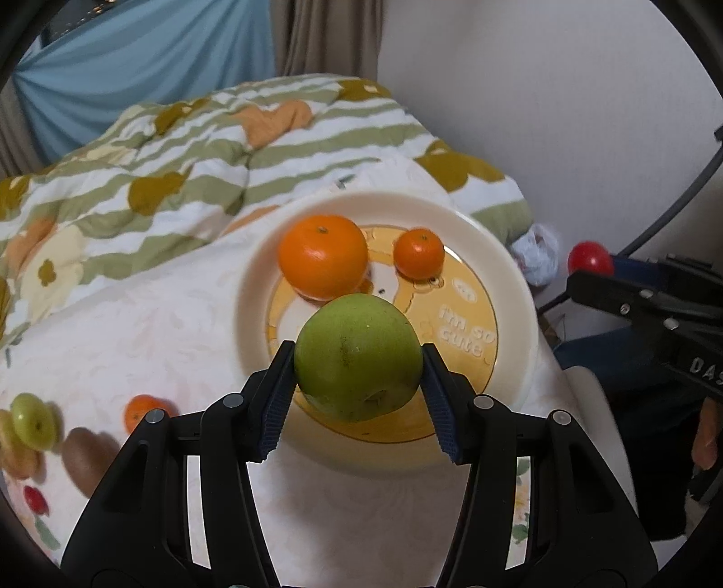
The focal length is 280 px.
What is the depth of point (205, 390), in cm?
15.4
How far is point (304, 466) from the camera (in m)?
0.137
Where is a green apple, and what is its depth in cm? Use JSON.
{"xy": [357, 356], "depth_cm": 8.8}
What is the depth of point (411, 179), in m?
0.261
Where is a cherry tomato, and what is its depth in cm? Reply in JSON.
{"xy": [588, 256], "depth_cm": 11.1}
